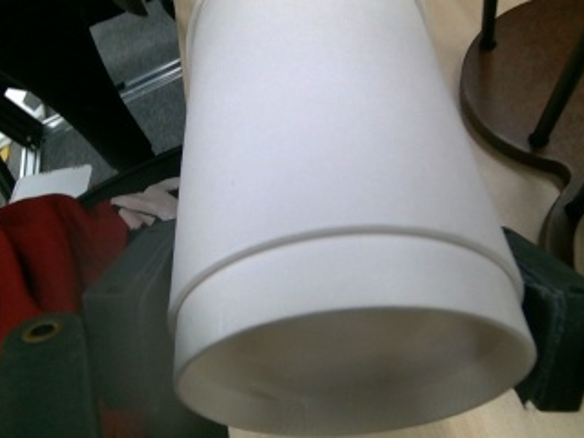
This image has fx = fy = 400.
Q: How far is the cup wall seen at (331,172) from the surface at (550,247)? In inches, please. Digits only.
A: 6.1
Q: How far is the surface at (539,369) from the surface at (130,37)? In inches, please. Digits only.
A: 64.5
Q: How far is the surface at (354,57) from the surface at (30,230)? In inches, please. Digits only.
A: 12.2
